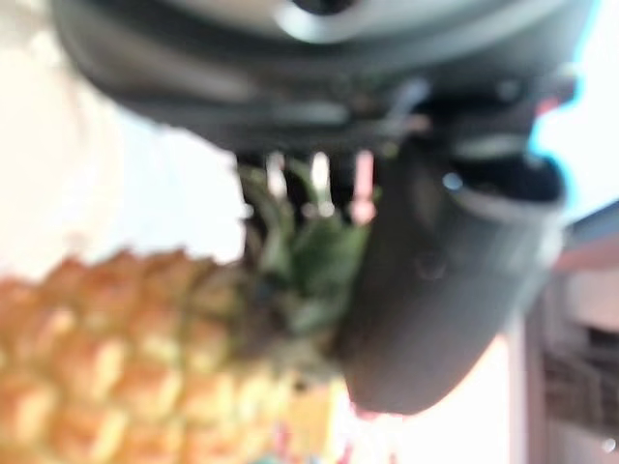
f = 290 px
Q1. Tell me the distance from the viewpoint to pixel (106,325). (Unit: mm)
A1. 87 mm

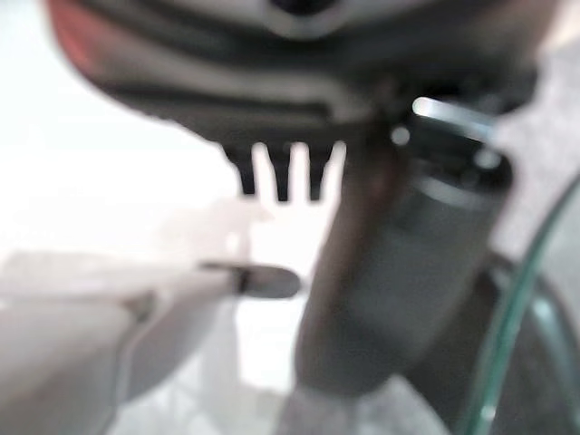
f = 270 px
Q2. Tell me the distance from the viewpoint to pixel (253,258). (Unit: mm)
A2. 527 mm

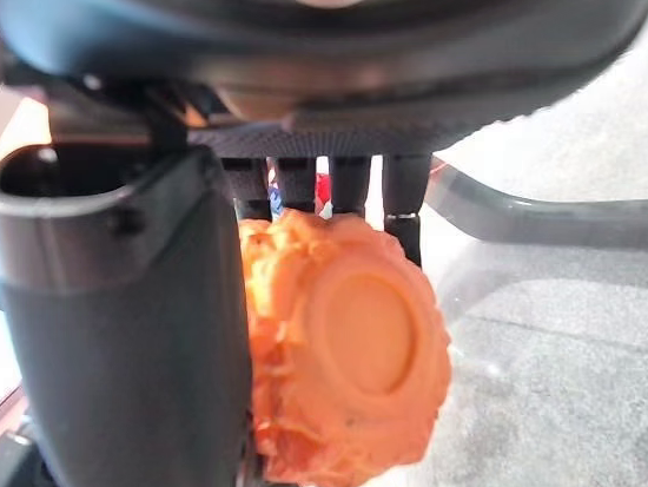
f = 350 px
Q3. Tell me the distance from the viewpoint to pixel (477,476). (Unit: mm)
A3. 515 mm

